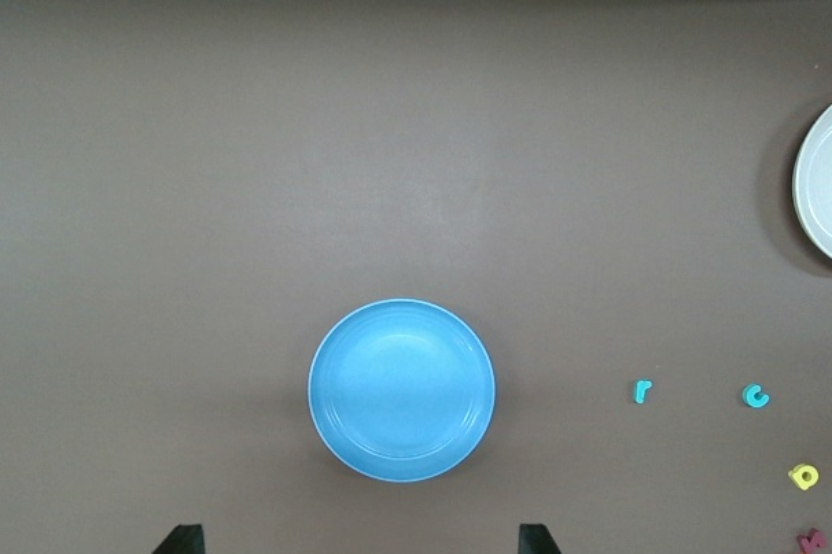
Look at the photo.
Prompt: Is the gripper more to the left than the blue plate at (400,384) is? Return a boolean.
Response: True

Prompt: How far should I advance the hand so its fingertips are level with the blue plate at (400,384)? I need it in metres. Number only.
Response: 0.415

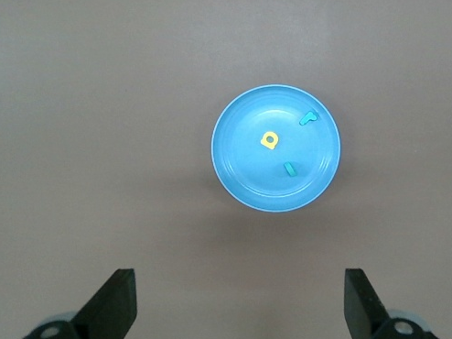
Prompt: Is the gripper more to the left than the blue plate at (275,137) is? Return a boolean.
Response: True

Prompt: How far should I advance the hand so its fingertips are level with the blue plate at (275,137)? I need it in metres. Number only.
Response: 0.397

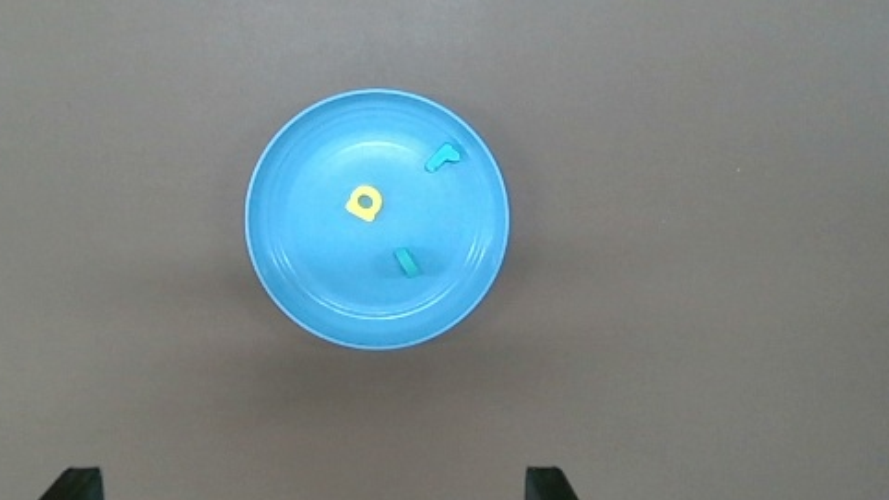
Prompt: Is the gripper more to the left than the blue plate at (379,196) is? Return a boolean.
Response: True

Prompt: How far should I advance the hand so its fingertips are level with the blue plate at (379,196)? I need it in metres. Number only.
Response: 0.390

